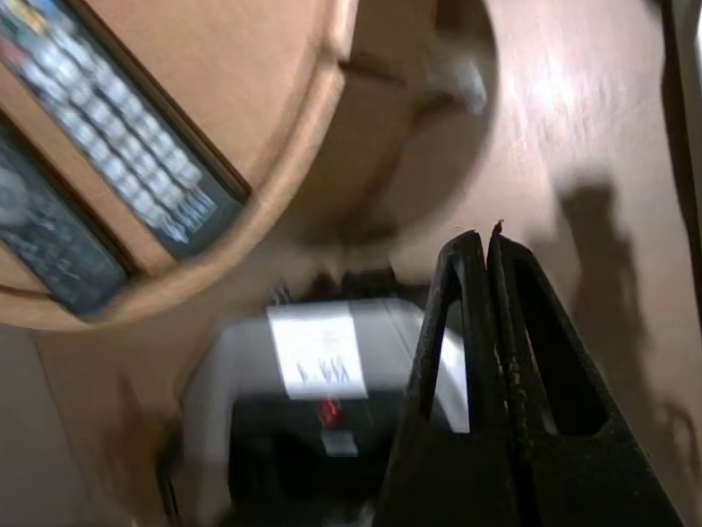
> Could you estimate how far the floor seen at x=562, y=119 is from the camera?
Roughly 0.759 m
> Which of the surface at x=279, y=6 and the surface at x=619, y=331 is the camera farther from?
The surface at x=619, y=331
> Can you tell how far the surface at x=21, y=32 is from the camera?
Roughly 0.308 m
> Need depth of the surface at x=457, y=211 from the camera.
Roughly 0.821 m
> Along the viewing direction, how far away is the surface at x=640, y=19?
Roughly 0.701 m
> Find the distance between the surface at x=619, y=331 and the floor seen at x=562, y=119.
Roughly 0.318 m
